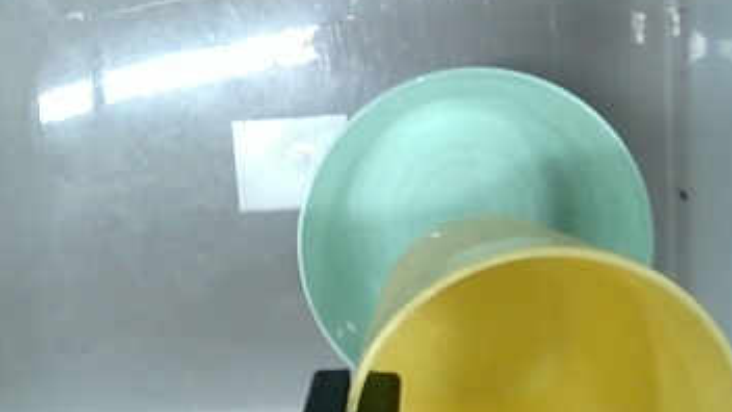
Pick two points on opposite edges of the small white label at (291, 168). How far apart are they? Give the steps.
True size ≈ 3.6 cm
Endpoints: (288, 119), (295, 210)
Size in pixels = √((295 − 288)² + (210 − 119)²) = 91 px
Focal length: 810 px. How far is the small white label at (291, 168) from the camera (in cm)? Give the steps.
Depth = focal length × true size ÷ size in pixels = 810 × 3.6 ÷ 91 = 32.0 cm
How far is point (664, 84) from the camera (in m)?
0.313
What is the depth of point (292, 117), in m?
0.315
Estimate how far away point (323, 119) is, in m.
0.315
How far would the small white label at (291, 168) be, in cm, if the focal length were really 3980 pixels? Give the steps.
Depth = focal length × true size ÷ size in pixels = 3980 × 3.6 ÷ 91 = 157.5 cm
